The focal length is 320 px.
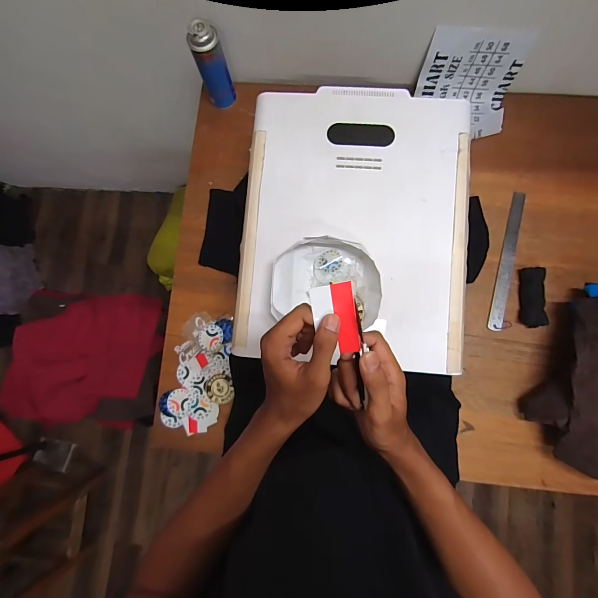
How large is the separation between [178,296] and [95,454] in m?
1.264

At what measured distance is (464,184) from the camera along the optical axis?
0.567 meters

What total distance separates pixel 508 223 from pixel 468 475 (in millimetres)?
566

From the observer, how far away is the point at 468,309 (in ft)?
2.312

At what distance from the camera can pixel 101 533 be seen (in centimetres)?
145.3

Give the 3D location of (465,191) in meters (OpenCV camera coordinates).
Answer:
(0.297, -0.192, 0.565)

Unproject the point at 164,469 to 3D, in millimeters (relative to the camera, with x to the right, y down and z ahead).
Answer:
(-639, 811, 1501)

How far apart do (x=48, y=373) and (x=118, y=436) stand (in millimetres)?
789

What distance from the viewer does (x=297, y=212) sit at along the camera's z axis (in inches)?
23.02

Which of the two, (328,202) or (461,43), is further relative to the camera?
(461,43)

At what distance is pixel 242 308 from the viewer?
22.47 inches

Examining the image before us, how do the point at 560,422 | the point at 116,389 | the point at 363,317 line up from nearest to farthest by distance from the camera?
the point at 363,317 → the point at 560,422 → the point at 116,389

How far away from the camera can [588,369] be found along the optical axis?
590 millimetres

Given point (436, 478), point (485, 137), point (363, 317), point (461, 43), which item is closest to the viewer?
point (436, 478)

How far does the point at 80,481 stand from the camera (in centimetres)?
146.1

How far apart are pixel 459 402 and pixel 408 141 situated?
0.530 metres

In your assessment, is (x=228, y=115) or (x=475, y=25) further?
(x=228, y=115)

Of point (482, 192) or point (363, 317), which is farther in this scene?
point (482, 192)

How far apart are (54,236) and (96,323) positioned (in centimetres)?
112.9

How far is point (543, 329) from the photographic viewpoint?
2.224 feet

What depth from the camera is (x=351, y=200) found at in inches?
22.81

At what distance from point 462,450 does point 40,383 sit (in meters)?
1.106

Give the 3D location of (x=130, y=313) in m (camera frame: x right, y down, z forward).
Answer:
(-0.495, 0.042, 0.928)
